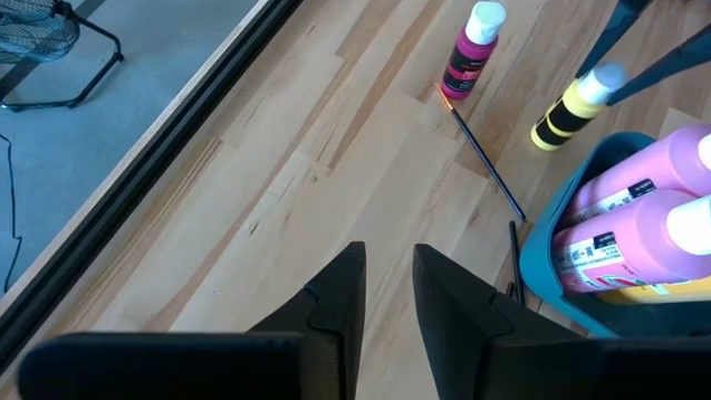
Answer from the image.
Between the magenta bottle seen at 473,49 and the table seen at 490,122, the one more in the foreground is the magenta bottle.
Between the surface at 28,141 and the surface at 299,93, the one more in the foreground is the surface at 299,93.
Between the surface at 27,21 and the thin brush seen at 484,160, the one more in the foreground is the thin brush seen at 484,160.
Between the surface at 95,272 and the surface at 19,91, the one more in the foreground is the surface at 95,272.
